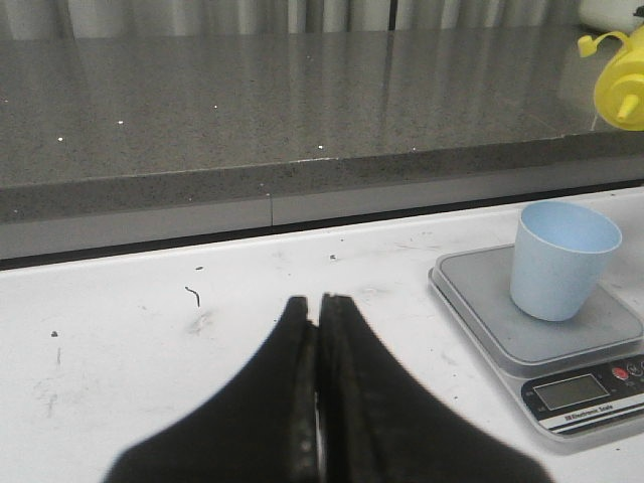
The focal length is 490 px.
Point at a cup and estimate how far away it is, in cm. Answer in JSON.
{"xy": [562, 258], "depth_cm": 37.3}
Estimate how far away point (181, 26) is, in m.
1.051
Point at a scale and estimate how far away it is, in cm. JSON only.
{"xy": [543, 326], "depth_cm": 41.7}
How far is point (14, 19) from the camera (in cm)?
95.0
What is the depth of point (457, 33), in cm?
111.5
